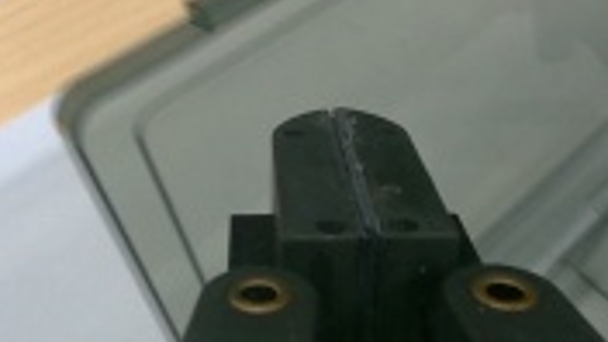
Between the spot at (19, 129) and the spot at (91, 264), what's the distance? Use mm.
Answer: 78 mm
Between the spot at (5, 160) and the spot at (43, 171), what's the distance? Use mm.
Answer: 18 mm
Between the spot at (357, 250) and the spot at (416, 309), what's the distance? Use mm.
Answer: 9 mm
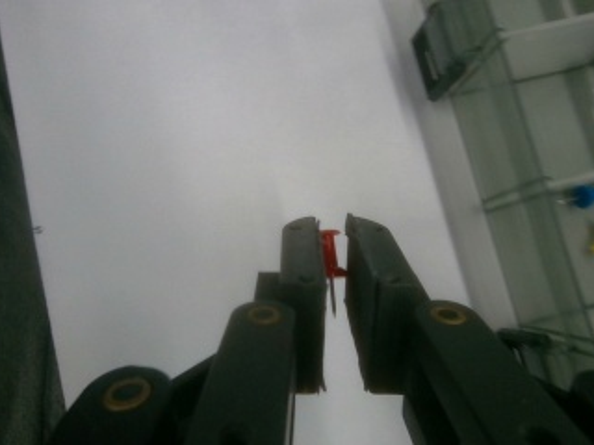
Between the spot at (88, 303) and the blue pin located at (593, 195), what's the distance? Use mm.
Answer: 197 mm
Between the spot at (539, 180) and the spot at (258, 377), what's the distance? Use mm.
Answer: 106 mm
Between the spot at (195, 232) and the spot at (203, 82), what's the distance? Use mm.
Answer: 61 mm
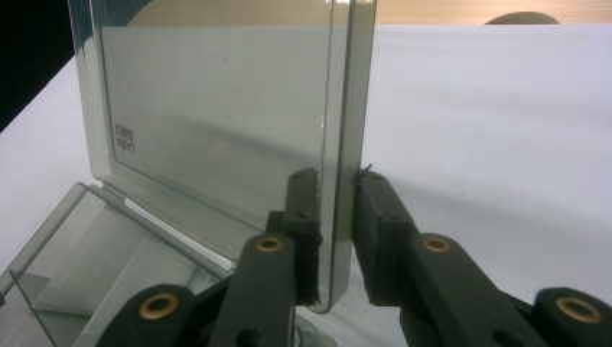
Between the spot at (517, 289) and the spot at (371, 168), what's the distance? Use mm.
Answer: 86 mm
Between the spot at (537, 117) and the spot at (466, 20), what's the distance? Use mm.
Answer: 113 mm
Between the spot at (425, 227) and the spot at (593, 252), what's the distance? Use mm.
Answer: 61 mm
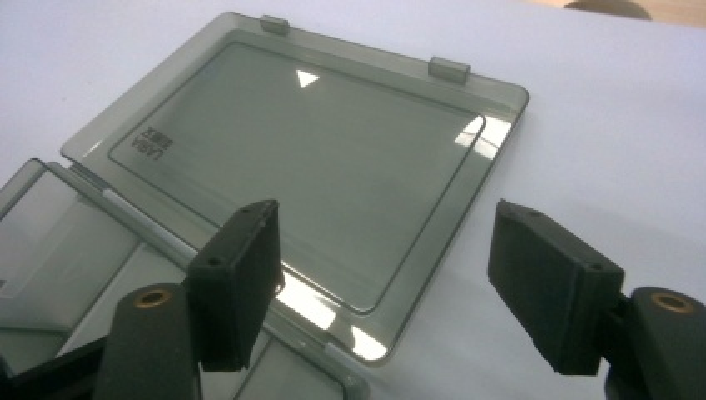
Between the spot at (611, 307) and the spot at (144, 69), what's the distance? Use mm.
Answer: 297 mm
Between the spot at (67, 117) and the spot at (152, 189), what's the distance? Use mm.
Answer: 113 mm
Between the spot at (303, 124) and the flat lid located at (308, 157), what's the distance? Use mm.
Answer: 22 mm
